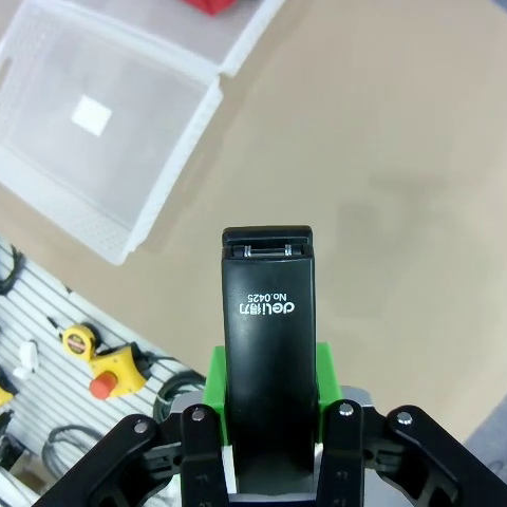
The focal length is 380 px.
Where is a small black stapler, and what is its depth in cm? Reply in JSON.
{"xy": [269, 350], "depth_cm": 10.9}
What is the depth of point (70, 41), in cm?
38.7
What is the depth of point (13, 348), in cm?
67.4
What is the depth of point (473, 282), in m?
0.408
